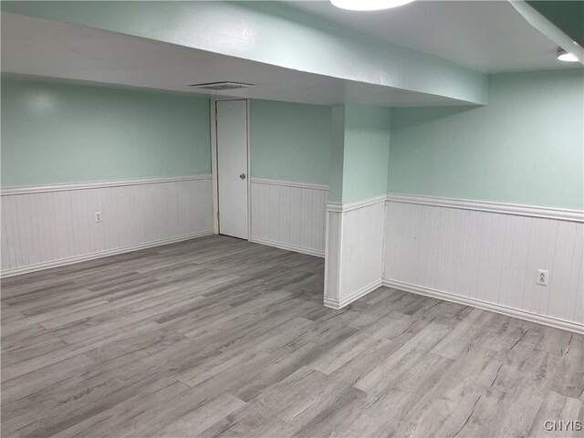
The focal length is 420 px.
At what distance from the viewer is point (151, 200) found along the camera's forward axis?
5355 mm

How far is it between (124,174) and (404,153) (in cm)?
326

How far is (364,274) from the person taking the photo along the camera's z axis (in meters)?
3.90

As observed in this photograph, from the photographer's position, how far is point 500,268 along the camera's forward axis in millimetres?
3512

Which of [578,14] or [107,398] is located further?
[107,398]

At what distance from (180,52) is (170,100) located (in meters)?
4.34

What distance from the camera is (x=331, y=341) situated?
3.02 meters

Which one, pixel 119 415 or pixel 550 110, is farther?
pixel 550 110

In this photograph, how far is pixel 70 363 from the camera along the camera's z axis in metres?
2.70

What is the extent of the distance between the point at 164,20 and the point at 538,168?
305 cm

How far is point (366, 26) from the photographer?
191 cm

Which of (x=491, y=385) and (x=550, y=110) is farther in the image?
(x=550, y=110)

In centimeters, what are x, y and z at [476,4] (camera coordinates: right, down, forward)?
(68, -79, 155)

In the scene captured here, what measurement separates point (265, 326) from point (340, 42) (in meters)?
2.15

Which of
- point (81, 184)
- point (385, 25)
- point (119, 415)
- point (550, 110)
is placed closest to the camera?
point (385, 25)

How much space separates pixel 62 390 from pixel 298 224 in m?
3.27

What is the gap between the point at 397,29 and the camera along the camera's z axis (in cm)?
196

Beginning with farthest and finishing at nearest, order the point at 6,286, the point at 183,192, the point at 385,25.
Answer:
the point at 183,192 → the point at 6,286 → the point at 385,25

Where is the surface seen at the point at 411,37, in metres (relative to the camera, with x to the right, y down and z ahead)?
(0.60, -0.91, 2.12)

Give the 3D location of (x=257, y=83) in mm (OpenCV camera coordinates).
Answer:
(-177, -703, 2193)

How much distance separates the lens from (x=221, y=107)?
5.77 m

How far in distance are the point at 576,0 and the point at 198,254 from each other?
4.97m

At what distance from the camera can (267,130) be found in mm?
5328
